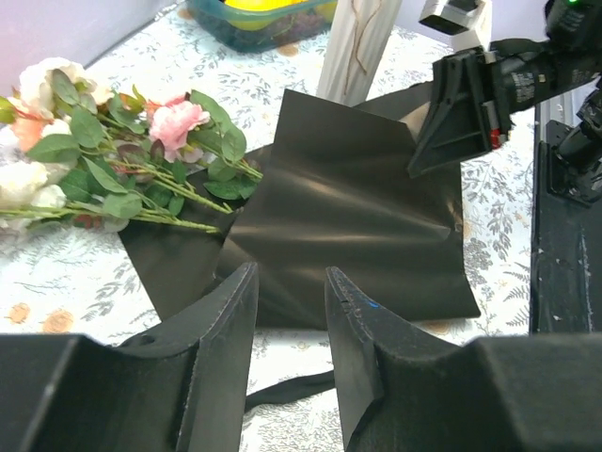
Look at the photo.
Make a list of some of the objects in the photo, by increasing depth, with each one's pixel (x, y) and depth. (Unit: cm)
- white artificial flower: [36, 91]; 38.9 cm
- white artificial flower: [58, 126]; 40.1 cm
- pink artificial flower: [28, 126]; 40.9 cm
- pink artificial flower: [171, 125]; 41.9 cm
- white artificial flower: [101, 94]; 46.4 cm

